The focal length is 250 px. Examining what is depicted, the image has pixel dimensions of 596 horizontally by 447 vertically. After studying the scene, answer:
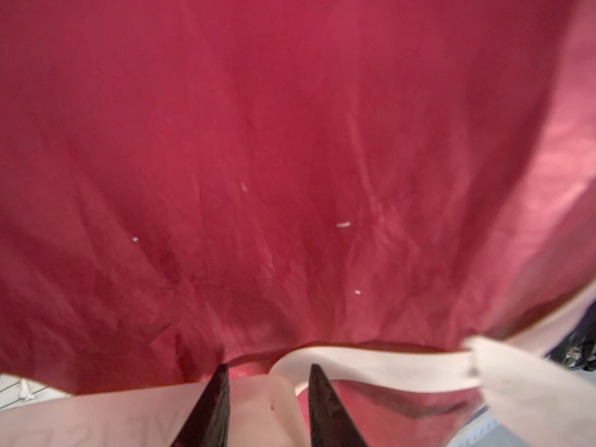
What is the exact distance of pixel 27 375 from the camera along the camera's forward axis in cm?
8.9

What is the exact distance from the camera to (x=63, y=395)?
0.098 m

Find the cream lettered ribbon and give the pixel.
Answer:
[369,368]

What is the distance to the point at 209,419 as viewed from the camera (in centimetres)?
6.2

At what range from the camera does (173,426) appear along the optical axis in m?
0.092
